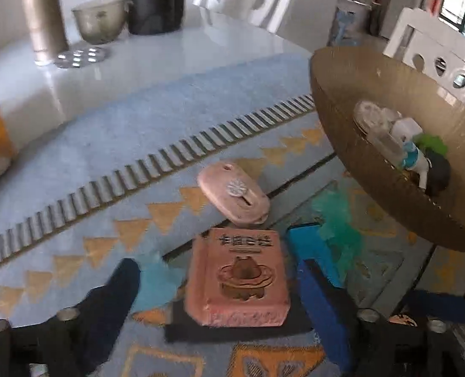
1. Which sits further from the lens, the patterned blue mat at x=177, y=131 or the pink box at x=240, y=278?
patterned blue mat
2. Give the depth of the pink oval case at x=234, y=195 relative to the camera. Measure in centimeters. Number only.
18
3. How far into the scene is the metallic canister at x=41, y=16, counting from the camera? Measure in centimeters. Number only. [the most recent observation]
27
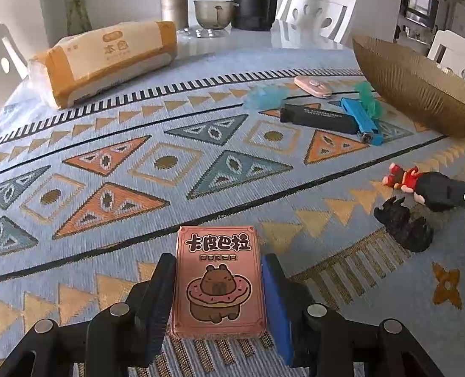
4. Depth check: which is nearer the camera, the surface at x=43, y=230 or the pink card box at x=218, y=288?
pink card box at x=218, y=288
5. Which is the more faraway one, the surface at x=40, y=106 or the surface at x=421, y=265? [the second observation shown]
surface at x=40, y=106
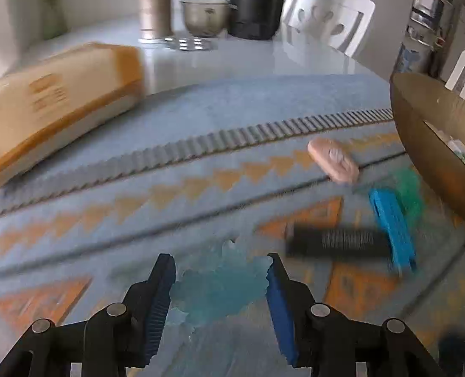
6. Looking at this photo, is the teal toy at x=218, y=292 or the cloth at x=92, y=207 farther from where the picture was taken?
cloth
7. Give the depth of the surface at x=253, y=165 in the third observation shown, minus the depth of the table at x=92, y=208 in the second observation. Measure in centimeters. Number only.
5
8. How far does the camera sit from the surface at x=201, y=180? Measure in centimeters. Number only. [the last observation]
20
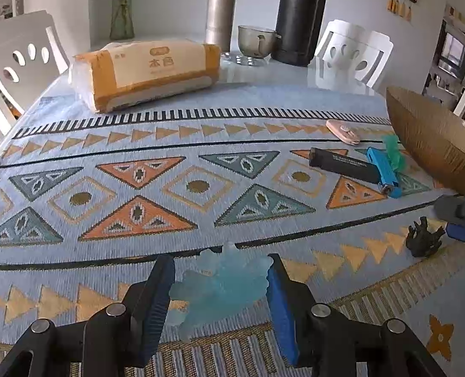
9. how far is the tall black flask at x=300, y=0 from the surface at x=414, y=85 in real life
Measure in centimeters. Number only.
132
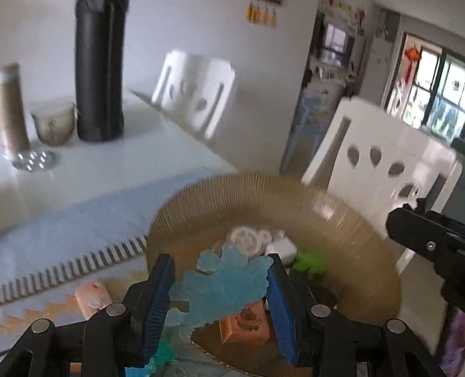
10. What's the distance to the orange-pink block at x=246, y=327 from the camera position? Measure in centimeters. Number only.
21
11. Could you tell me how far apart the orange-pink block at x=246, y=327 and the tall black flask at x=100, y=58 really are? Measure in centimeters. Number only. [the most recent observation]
49
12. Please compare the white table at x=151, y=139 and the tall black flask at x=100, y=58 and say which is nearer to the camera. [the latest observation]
tall black flask
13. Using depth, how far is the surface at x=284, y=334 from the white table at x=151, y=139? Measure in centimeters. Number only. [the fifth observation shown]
54
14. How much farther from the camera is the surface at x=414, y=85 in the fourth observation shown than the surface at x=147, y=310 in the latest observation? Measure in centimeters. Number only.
123
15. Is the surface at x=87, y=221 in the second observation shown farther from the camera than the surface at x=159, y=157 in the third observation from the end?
no
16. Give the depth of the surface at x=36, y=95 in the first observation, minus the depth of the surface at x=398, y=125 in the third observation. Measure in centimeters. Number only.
5
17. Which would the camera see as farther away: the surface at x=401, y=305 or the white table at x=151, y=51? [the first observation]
white table at x=151, y=51
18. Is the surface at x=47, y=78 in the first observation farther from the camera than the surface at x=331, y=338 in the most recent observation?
yes
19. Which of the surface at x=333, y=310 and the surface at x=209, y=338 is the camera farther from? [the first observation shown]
surface at x=209, y=338
